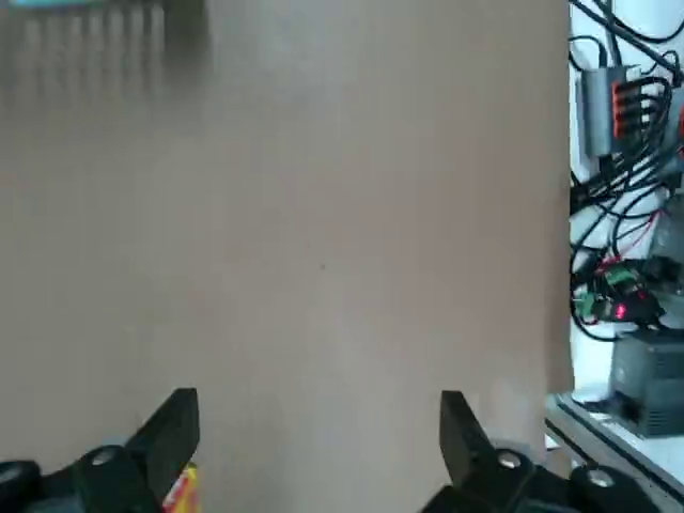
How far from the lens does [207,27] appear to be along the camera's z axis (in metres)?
0.412

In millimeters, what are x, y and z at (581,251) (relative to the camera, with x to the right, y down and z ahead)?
(291, -13, 504)

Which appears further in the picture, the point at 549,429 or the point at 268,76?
the point at 549,429

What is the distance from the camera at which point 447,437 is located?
0.128 m

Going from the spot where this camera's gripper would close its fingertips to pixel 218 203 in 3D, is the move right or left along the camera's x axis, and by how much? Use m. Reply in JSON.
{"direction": "left", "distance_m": 0.125}

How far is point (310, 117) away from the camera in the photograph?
1.436 ft

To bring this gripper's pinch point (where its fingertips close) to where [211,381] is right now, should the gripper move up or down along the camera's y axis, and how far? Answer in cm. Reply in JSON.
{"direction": "down", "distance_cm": 8.4}

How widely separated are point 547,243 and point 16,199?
580 millimetres

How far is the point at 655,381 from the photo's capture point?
49.9 cm

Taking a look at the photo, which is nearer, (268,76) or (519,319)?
(268,76)

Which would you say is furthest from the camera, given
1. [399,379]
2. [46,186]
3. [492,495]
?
[399,379]

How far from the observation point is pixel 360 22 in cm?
42.9

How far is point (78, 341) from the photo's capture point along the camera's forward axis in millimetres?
443

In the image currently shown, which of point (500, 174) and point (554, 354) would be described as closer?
point (500, 174)

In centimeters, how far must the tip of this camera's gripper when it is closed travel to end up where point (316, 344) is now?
32.4

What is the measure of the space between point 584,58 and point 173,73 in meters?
0.450

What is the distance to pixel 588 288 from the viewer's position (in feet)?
1.683

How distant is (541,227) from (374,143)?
0.222m

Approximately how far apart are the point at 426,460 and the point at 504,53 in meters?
0.487

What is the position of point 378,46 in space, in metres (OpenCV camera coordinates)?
(0.037, -0.228, 0.435)

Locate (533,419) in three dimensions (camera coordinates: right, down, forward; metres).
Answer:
(0.243, 0.201, 0.526)

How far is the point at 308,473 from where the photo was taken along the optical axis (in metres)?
0.500

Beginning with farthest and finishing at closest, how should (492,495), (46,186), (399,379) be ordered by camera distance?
(399,379) > (46,186) > (492,495)

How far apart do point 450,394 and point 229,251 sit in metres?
0.359

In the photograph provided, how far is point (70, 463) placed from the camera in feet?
1.516

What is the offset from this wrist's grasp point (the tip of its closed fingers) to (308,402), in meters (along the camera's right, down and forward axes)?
(-0.033, 0.114, 0.330)

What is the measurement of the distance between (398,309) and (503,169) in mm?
201
